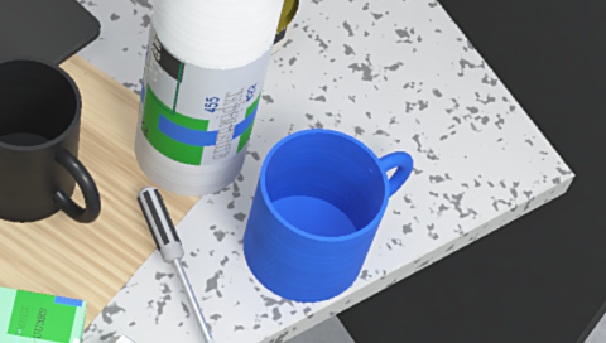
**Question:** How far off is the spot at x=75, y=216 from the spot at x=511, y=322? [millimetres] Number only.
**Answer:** 761

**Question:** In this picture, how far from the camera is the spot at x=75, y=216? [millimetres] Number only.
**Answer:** 1015

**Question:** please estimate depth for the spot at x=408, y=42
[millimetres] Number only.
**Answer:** 1171

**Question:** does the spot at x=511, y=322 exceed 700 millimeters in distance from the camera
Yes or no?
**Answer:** Yes

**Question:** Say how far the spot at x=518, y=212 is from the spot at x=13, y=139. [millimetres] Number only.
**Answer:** 357

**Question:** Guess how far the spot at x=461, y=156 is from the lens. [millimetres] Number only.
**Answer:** 1124

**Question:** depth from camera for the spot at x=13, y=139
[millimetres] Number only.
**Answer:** 1066

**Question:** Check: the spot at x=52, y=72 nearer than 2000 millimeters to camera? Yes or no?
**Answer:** Yes

